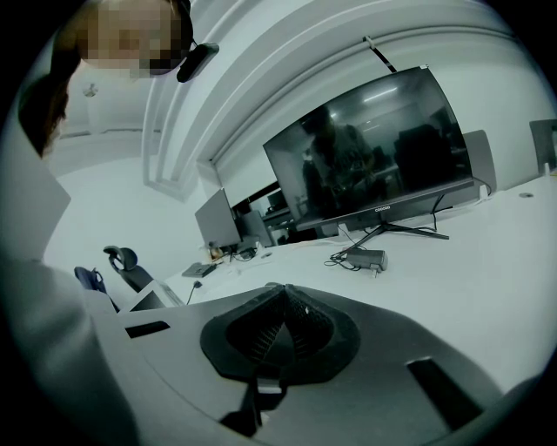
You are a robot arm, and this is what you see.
spatial distance point <350, 117> to the large monitor at <373, 165>: 14.9 centimetres
the large monitor at <373, 165> camera range: 29.7 centimetres
distance from camera to point <350, 117>: 28.1 centimetres
nearest to cam (point <396, 210>|point <175, 252>): point <396, 210>
point <274, 333> depth value: 8.3 centimetres
